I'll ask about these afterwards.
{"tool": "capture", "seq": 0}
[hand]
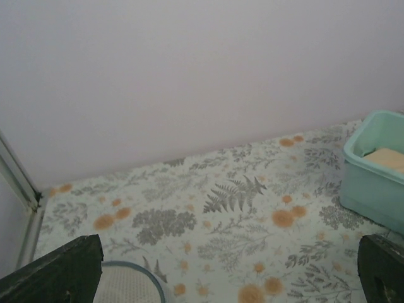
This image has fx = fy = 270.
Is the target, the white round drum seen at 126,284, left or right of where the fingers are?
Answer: left
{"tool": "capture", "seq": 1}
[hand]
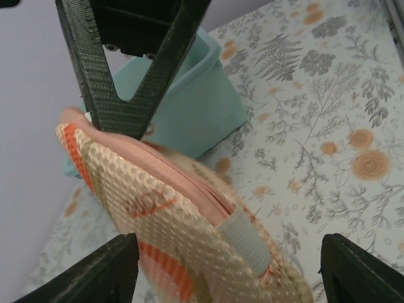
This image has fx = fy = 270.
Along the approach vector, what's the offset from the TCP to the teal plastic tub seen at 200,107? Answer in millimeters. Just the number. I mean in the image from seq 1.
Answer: 313
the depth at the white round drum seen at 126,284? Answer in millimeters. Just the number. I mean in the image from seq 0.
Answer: 311
